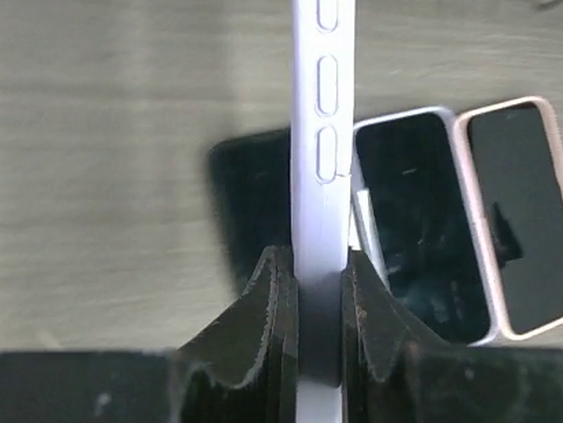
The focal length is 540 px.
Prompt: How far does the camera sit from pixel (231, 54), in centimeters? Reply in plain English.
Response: From where the picture was taken, pixel (231, 54) is about 29.9 centimeters away.

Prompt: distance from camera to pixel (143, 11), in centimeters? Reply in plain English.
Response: Looking through the camera, pixel (143, 11) is about 28.7 centimeters away.

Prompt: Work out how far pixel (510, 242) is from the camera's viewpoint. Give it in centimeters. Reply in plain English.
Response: From the viewpoint of this photo, pixel (510, 242) is 33.3 centimeters away.

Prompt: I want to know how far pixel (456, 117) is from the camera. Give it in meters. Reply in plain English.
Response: Seen from the camera, pixel (456, 117) lies at a depth of 0.324 meters.

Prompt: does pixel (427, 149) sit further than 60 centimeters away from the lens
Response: Nope

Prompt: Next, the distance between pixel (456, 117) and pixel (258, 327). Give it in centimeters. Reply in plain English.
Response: A string stretched from pixel (456, 117) to pixel (258, 327) would measure 27.1 centimeters.

